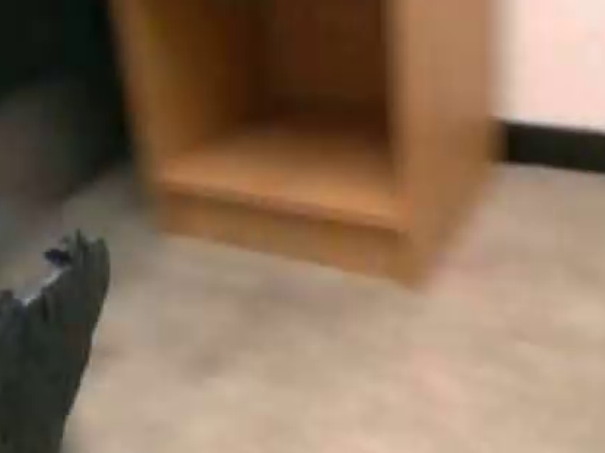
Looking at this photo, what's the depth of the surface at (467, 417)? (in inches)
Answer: 25.7 in
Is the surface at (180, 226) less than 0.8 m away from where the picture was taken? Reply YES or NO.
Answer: NO
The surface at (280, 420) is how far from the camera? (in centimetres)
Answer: 68.6 cm
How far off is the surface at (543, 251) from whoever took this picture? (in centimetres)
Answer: 85.8 cm
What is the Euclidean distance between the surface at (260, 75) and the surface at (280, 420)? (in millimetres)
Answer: 607 mm
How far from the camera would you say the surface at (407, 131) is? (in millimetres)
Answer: 778 mm
